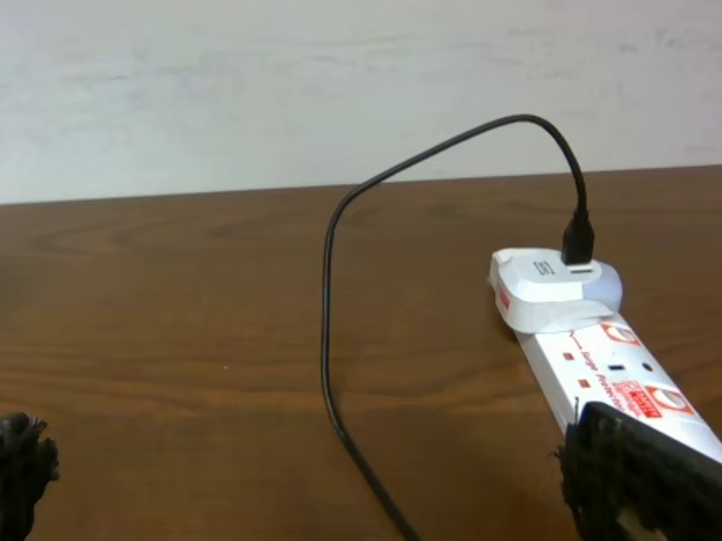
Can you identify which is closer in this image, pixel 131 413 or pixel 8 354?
pixel 131 413

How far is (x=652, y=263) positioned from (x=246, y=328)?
0.335 meters

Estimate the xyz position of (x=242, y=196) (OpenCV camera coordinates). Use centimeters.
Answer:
(-13.6, -8.4, 58.9)

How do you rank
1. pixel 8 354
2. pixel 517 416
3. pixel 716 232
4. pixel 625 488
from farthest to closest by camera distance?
1. pixel 716 232
2. pixel 8 354
3. pixel 517 416
4. pixel 625 488

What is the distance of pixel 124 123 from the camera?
0.562 metres

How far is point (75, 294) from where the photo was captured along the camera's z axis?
0.432m

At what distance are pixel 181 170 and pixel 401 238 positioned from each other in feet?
0.920

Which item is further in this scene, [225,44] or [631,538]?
[225,44]

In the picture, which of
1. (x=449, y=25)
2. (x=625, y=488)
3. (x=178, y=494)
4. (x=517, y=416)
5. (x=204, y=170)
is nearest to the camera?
(x=625, y=488)

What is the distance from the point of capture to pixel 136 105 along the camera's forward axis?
552mm

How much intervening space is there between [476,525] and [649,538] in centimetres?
19.6

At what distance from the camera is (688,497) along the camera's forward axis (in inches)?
2.83

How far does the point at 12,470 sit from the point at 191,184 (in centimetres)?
56.9

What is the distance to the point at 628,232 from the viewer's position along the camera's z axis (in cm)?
50.9

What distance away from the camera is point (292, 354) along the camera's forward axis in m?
0.361

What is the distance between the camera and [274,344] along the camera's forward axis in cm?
37.0

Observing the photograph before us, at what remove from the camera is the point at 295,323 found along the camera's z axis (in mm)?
389

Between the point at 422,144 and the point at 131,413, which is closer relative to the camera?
the point at 131,413

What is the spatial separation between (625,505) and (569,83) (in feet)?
1.877

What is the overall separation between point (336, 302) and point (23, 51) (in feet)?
1.420

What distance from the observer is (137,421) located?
0.311 meters

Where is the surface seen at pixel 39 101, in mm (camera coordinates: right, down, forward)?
(-353, -186, 539)

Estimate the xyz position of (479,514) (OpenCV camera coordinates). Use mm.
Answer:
(57, 118, 265)
